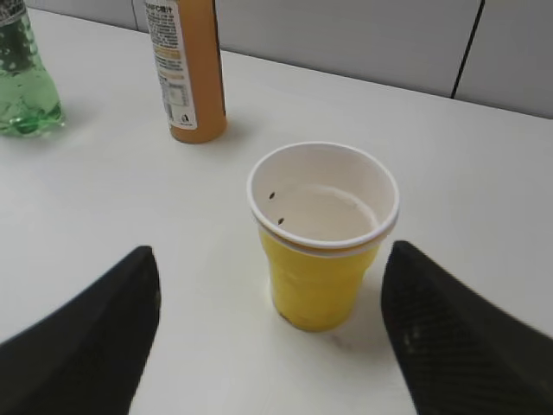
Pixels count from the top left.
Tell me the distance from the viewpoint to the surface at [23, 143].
36.5 centimeters
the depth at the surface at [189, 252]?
27.4 centimeters
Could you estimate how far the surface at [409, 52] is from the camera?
41.2 centimeters
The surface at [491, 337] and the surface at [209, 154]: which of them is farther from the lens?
The surface at [209, 154]
